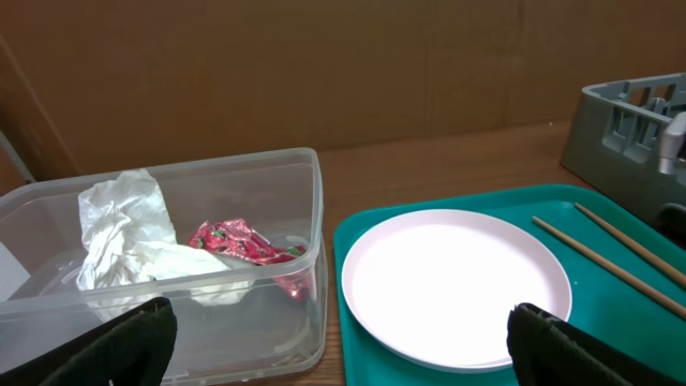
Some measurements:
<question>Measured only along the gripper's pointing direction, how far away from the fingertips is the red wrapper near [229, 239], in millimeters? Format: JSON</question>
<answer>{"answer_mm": 226}</answer>
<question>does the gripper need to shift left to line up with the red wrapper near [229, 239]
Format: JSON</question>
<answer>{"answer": true}</answer>
